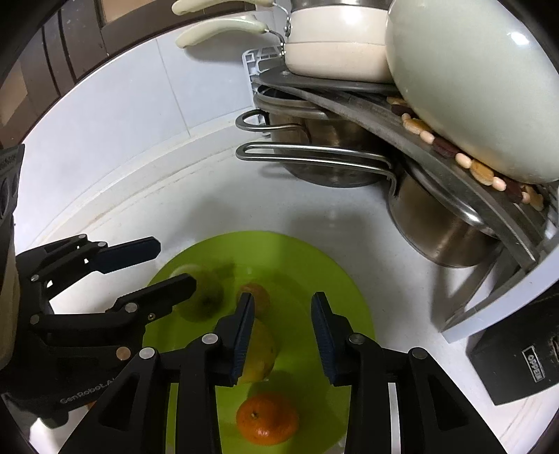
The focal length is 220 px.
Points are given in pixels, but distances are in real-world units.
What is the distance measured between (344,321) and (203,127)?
0.36m

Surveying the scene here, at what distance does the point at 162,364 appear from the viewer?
61 mm

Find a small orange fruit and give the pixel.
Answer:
(257, 297)

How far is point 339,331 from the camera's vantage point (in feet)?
0.28

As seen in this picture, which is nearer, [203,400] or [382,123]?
[203,400]

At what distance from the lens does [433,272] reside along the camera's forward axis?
0.585 feet

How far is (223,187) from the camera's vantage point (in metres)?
0.29

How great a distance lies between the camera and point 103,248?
0.11m

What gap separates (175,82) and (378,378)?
0.40m

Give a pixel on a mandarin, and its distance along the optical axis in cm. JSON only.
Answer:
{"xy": [267, 417], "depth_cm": 9.7}

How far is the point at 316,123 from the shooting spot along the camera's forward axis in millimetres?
190

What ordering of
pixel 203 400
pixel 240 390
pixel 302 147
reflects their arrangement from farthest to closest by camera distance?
pixel 302 147 → pixel 240 390 → pixel 203 400

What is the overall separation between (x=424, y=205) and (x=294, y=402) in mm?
192

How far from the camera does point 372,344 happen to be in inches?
2.82

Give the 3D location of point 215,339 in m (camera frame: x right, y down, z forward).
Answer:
(-0.027, 0.039, 0.075)

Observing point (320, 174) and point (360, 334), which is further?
point (320, 174)

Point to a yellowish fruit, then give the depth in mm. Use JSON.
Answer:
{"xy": [260, 353], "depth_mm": 121}

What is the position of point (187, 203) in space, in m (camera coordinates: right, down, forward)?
(-0.136, -0.053, 0.283)

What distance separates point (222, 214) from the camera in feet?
0.85

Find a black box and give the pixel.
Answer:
[517, 353]

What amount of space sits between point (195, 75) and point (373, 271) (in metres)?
0.37
